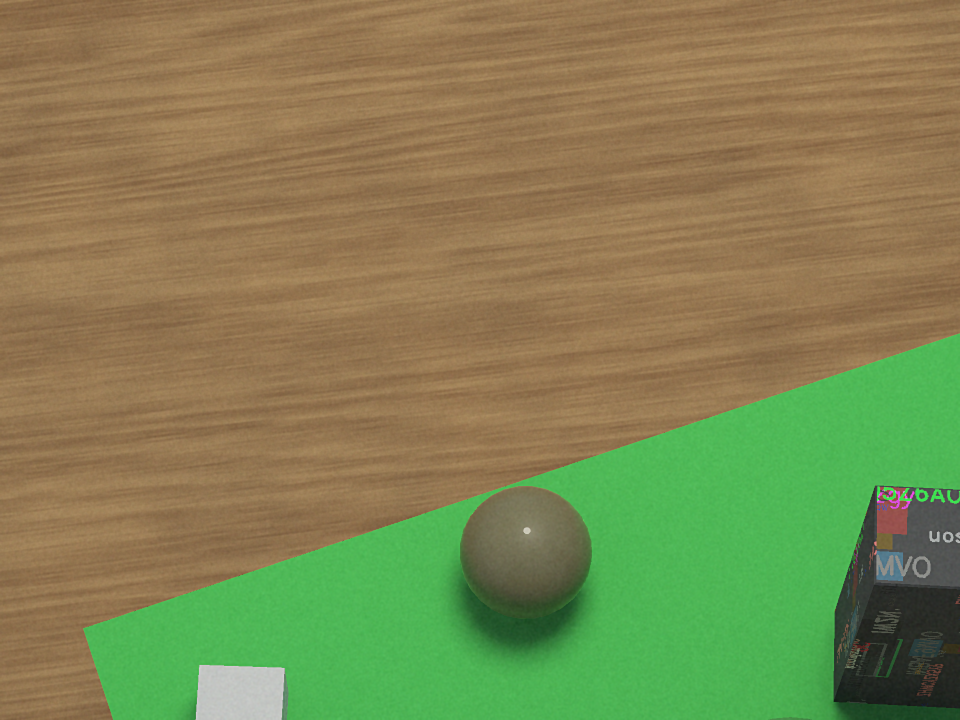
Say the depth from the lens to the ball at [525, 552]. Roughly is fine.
1.5 m
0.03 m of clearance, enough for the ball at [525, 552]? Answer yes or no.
no
